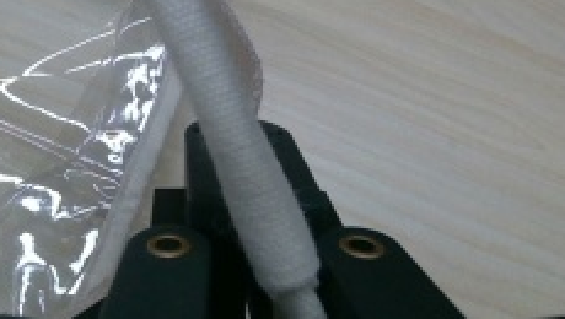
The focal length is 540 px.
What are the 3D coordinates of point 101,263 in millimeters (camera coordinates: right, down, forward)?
(-77, 45, 222)

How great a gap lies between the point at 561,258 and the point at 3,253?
246 millimetres

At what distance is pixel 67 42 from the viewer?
0.808 ft

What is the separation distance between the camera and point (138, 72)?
0.25m

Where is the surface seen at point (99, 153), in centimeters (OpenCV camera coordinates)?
(-8.3, -0.3, 23.4)

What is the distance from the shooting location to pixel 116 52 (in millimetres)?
250

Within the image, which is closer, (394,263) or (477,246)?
(394,263)

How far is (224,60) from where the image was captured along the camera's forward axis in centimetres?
7.3

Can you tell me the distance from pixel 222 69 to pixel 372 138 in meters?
0.20

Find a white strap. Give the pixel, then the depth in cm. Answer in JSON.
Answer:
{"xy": [185, 3], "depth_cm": 7.0}

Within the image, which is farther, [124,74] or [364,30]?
[364,30]

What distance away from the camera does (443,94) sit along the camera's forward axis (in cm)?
27.8

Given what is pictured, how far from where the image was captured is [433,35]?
287 millimetres

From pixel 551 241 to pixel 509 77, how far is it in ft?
0.27

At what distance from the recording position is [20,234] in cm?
21.8

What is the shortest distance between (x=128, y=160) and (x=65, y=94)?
0.150 feet

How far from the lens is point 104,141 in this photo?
23.7 cm

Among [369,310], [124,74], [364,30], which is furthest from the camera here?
[364,30]
